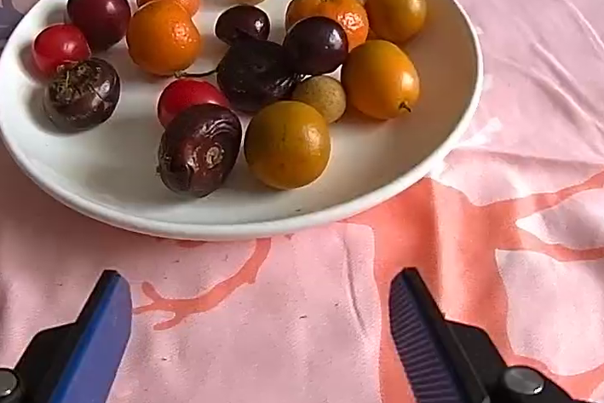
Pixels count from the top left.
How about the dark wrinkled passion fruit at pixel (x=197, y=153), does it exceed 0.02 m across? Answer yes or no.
Yes

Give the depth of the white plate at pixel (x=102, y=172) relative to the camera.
Estimated at 9.3 in.

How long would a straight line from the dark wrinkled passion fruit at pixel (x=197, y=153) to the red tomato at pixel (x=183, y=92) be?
It comes to 1.7 in.

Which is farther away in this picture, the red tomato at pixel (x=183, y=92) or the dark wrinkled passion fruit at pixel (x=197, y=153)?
The red tomato, I'd say.

